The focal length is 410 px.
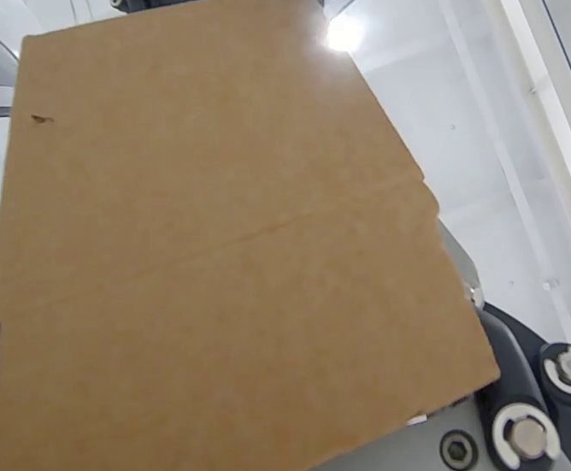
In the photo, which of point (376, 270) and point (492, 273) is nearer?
point (376, 270)

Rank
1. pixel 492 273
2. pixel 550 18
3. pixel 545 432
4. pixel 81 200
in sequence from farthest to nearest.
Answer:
pixel 492 273 > pixel 550 18 > pixel 81 200 > pixel 545 432

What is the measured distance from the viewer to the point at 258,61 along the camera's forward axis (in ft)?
0.298

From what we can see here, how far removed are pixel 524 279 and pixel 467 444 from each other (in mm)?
5773

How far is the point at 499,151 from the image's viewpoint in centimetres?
480.0

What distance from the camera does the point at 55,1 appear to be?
238.33 inches

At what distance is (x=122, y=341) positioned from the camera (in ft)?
0.228

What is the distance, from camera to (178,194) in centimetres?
7.9

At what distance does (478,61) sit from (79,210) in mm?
5682

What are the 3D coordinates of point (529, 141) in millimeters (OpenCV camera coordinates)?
(3047, -1136, 4589)

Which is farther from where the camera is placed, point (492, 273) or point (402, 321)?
point (492, 273)

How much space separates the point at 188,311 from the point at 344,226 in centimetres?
2.8

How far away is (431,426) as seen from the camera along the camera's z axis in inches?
2.52

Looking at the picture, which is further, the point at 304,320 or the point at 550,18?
the point at 550,18

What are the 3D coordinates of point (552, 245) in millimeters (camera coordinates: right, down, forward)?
(3250, 183, 4586)

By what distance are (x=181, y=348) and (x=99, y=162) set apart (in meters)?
0.040

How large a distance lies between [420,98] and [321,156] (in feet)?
18.653

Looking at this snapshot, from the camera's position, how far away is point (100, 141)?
8.6cm

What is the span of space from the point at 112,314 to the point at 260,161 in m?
0.035

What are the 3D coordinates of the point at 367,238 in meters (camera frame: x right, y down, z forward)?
(0.014, 0.001, 0.072)

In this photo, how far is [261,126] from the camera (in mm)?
83

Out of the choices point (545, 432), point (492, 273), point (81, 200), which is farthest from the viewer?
point (492, 273)

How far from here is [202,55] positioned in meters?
0.093
